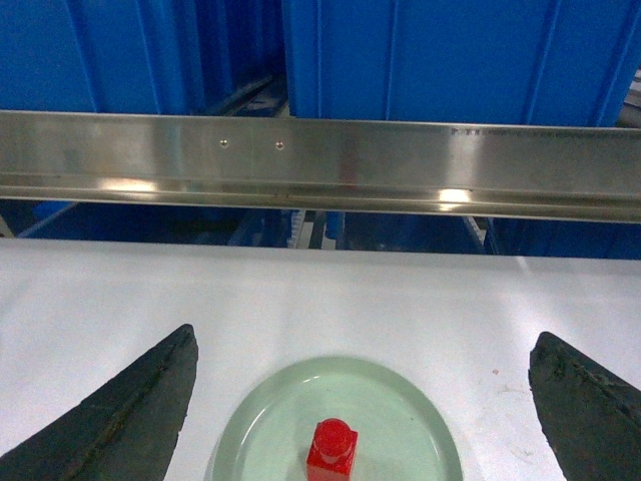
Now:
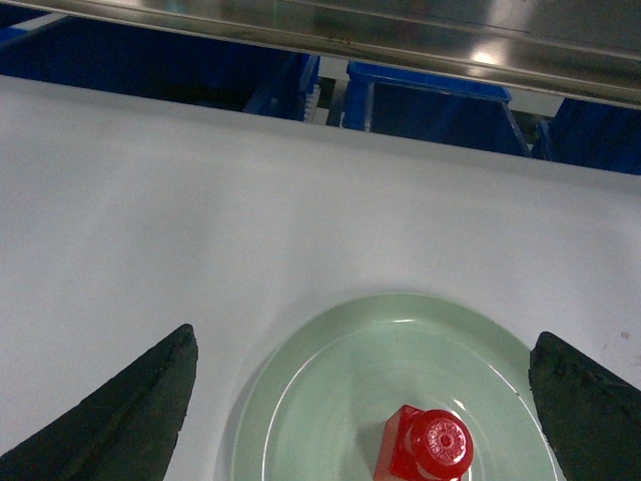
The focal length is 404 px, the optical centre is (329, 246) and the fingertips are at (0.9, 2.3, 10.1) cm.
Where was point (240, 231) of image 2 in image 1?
[227, 326]
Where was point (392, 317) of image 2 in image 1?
[325, 374]
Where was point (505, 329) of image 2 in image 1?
[399, 374]
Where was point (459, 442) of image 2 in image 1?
[344, 436]
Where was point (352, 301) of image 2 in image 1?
[297, 364]
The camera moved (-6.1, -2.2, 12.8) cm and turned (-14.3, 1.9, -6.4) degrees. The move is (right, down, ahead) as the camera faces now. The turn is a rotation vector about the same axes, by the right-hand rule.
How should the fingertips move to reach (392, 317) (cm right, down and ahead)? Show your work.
In image 1: (325, 374)
Lens distortion: small
Without the rotation = (325, 374) rotated by (14.3, -1.9, 6.4) degrees = (304, 268)
Parallax in x = 304 − 392 = -88 px
Pixels from centre = 304 − 329 = -25 px
Depth = (focal length × move right − pixels from centre × move ahead) / parallax = (404 × (-6.1) − (-25) × 12.8) / (-88) = (-2464.4 − (-320)) / (-88) = -2144.4 / (-88) = 24.4 cm
Right of the camera = (x − centre x) × depth / focal length = (392 − 329) × 24.4 / 404 = 3.8 cm
Down from the camera = (y − centre y) × depth / focal length = (317 − 246) × 24.4 / 404 = 4.3 cm
From the fingertips = (right, down, depth) − fingertips = (3.8, 4.3, 24.4) − (0.9, 2.3, 10.1) = (2.9, 2.0, 14.3) cm
Is that point where the fingertips would close? no
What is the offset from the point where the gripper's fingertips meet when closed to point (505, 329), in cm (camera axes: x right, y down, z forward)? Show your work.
In image 1: (399, 374)
Lens distortion: small
Without the rotation = (399, 374) rotated by (14.3, -1.9, 6.4) degrees = (374, 275)
Parallax in x = 374 − 505 = -131 px
Pixels from centre = 374 − 329 = 45 px
Depth = (focal length × move right − pixels from centre × move ahead) / parallax = (404 × (-6.1) − 45 × 12.8) / (-131) = (-2464.4 − 576) / (-131) = -3040.4 / (-131) = 23.2 cm
Right of the camera = (x − centre x) × depth / focal length = (505 − 329) × 23.2 / 404 = 10.1 cm
Down from the camera = (y − centre y) × depth / focal length = (329 − 246) × 23.2 / 404 = 4.8 cm
From the fingertips = (right, down, depth) − fingertips = (10.1, 4.8, 23.2) − (0.9, 2.3, 10.1) = (9.2, 2.5, 13.1) cm
Is that point where the fingertips would close? no
